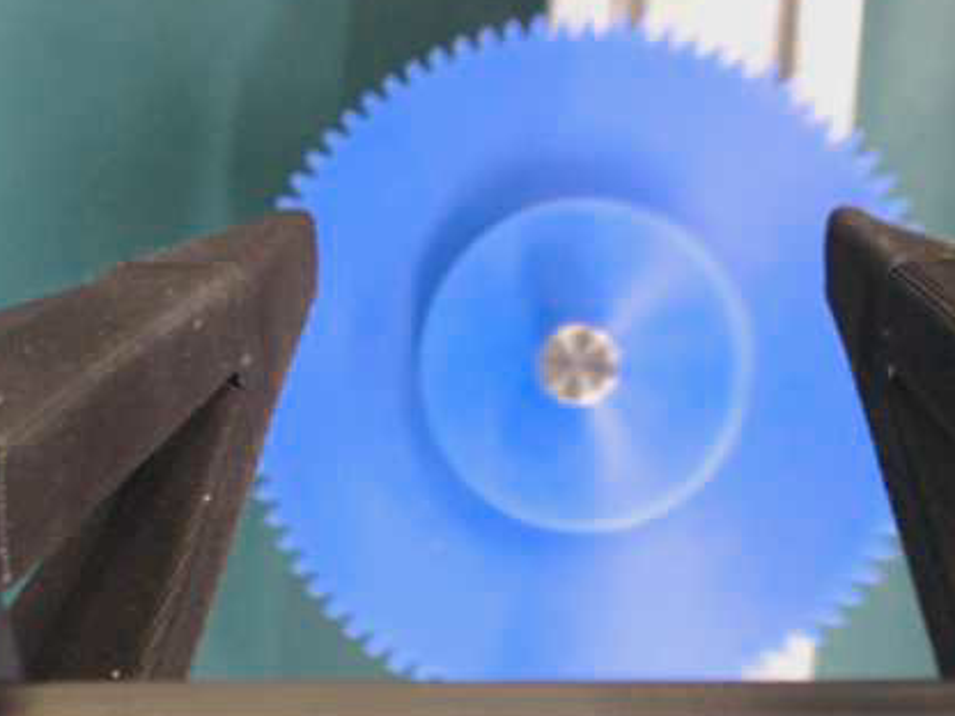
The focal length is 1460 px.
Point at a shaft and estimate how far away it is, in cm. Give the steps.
Position in the image: (579, 363)
Edge pixels: (580, 324), (580, 405)
Size in the image = 405 - 324 = 81 px
Real size: about 1.1 cm
Depth = focal length * real size / size in the image = 1460 * 1.1 / 81 = 19.8 cm
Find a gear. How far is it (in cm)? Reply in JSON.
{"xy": [655, 558], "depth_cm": 22.3}
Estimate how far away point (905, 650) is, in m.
0.28
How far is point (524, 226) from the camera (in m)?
0.21
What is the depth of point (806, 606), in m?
0.23
